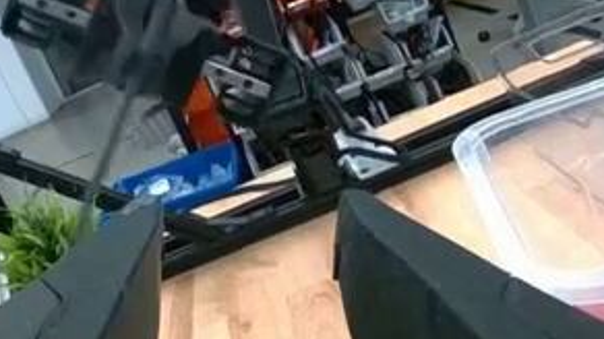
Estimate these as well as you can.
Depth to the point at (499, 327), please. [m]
0.070 m.
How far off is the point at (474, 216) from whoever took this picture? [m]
0.648 m.
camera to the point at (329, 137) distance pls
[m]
0.754 m.
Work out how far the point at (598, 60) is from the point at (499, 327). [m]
0.813 m.
